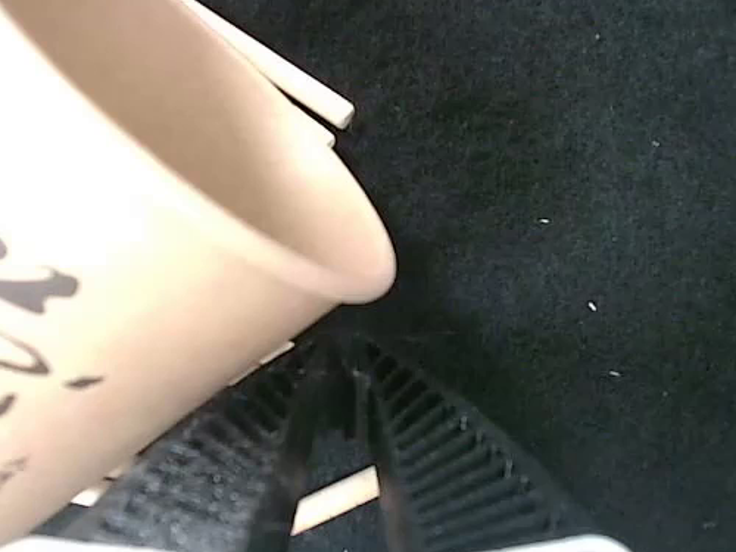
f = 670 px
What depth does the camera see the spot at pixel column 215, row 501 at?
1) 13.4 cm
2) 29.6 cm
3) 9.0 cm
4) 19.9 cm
3) 9.0 cm
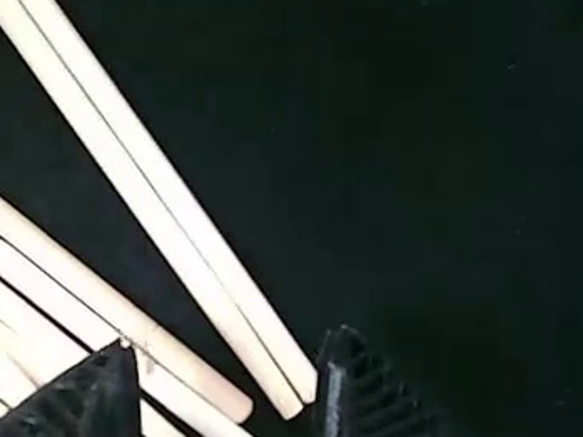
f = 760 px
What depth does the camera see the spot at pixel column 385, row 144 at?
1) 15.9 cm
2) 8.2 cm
1) 15.9 cm
